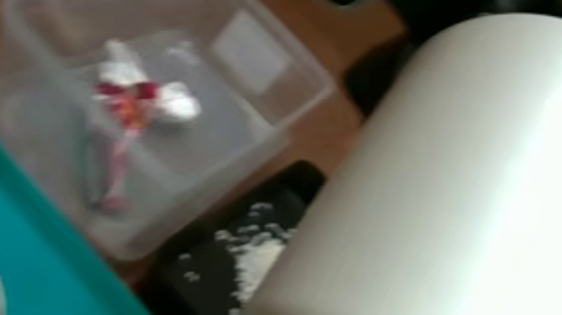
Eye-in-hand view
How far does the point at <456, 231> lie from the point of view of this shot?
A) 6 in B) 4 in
B
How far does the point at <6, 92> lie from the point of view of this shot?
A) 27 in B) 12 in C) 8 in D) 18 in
D
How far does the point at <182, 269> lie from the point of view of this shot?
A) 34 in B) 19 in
B
